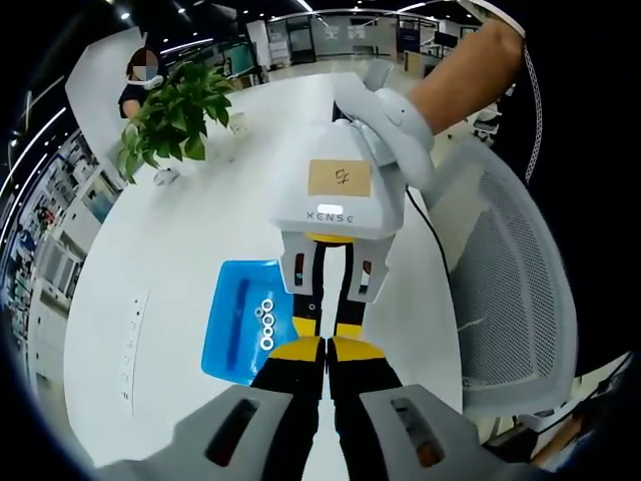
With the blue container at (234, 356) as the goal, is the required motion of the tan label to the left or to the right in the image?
left
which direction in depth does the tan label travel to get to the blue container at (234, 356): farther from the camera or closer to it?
farther
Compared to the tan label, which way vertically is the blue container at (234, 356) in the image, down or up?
down
